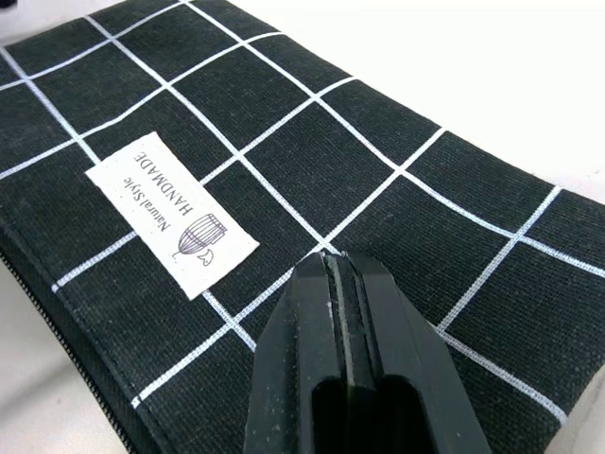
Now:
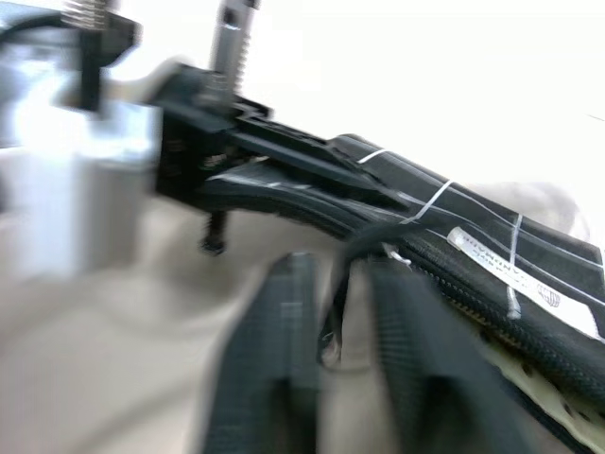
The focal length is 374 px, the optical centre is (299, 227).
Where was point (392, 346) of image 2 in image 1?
on the gripper
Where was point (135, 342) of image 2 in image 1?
out of view
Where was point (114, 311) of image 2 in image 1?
out of view
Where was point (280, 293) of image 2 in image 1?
on the gripper
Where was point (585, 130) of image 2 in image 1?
out of view
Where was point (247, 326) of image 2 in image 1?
on the gripper
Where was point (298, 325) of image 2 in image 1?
on the gripper
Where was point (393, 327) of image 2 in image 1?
on the gripper
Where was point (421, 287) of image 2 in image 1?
on the gripper
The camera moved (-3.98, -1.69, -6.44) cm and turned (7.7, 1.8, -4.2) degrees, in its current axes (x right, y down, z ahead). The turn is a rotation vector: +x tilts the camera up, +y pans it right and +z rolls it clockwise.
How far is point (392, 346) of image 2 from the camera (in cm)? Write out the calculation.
Match in image 1: it moves with the camera, so can't triangulate
Depth by eye ≈ 6.8 cm
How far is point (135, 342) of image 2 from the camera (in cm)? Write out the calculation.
Match in image 1: out of view, so can't triangulate
Depth by eye ≈ 16.8 cm
